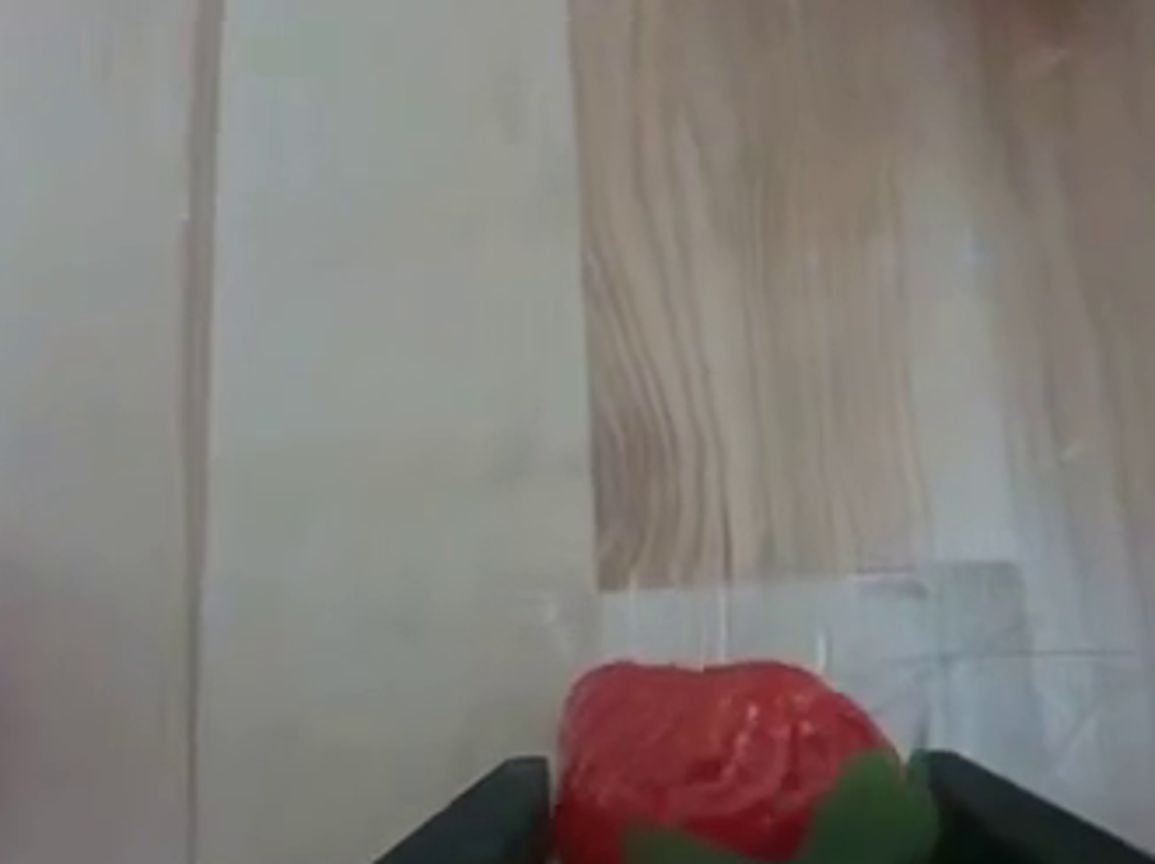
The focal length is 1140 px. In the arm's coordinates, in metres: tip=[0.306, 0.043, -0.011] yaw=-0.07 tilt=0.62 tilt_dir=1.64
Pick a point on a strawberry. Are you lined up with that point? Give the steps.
Strawberry: at (719, 806)
Spot straight below the gripper: (735, 796)
Gap right in the image ~ -0.001 m
Gap up in the image ~ -0.002 m
Image right, in the arm's axes = (cos(yaw), sin(yaw)) = (cos(-0.07), sin(-0.07)) = (0.998, -0.070)
Image up, in the arm's axes = (-sin(yaw), cos(yaw)) = (0.070, 0.998)
Move = gap right * image right + gap up * image up = -0.001 * (0.998, -0.070) + (-0.002) * (0.070, 0.998) = (-0.001, -0.002) m
New position = tip + move = (0.306, 0.043) + (-0.001, -0.002) = (0.305, 0.041) m
Length of the move = sqrt((-0.001)**2 + (-0.002)**2) = 0.002 m
Lined up (within 0.02 m)? 0.002 < 0.02, so yes
